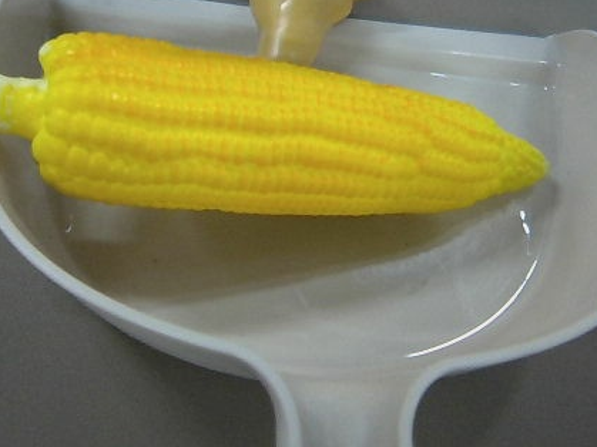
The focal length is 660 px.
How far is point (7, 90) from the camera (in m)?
0.177
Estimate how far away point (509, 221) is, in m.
0.254
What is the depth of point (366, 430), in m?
0.139
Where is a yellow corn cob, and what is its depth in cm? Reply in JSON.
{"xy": [146, 123], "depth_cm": 18.0}
